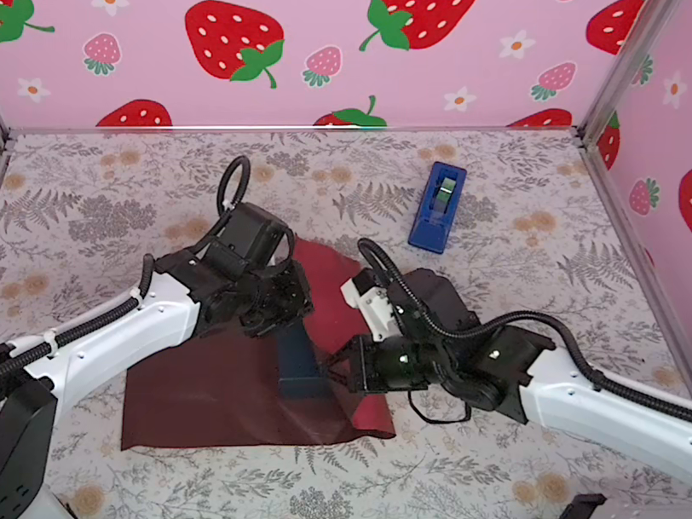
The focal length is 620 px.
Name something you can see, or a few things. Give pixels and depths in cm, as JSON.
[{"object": "blue tape dispenser", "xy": [433, 221], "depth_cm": 102.0}]
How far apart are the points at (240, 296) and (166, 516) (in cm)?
35.2
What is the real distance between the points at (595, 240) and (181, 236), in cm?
71.9
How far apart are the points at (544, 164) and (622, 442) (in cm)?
82.6
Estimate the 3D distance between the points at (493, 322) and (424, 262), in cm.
40.9
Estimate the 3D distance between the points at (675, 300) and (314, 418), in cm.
64.8
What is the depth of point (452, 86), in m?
1.207
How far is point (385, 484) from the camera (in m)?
0.828
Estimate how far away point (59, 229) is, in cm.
109.2
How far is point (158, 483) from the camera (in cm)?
82.9
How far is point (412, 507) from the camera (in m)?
0.809
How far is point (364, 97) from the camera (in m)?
1.226
